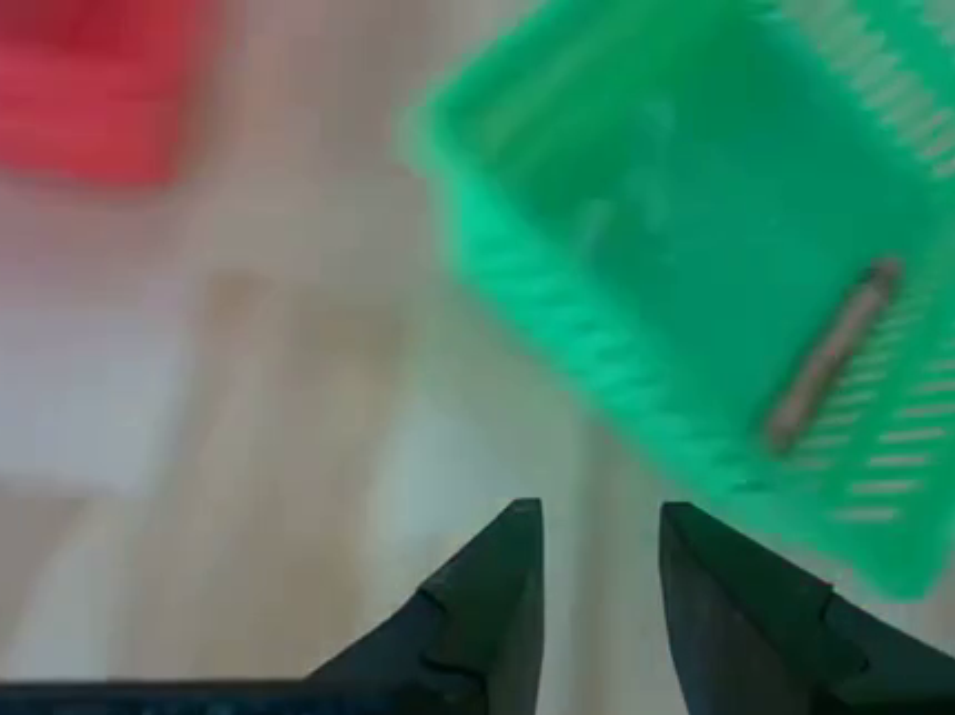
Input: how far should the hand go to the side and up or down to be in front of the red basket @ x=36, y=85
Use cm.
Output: Needs 8.8 cm left and 6.5 cm up to point at the red basket @ x=36, y=85.
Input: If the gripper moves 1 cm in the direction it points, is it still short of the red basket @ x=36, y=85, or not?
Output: Yes.
